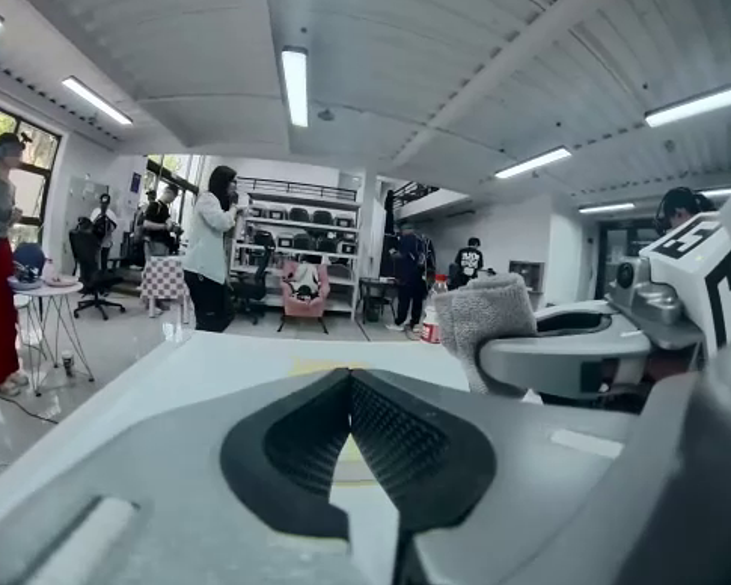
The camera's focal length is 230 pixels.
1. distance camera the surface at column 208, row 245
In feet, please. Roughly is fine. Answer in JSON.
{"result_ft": 4}
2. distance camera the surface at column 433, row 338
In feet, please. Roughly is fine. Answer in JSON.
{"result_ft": 2}
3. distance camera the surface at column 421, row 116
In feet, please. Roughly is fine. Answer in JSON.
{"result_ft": 8}
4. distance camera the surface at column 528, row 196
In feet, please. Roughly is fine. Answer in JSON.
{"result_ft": 14}
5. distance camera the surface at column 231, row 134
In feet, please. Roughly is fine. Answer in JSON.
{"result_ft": 9}
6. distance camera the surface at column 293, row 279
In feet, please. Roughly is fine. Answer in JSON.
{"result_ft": 9}
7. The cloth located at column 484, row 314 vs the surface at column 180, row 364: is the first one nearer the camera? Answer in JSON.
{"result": true}
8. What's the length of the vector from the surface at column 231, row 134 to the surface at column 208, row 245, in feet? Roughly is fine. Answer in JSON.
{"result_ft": 10}
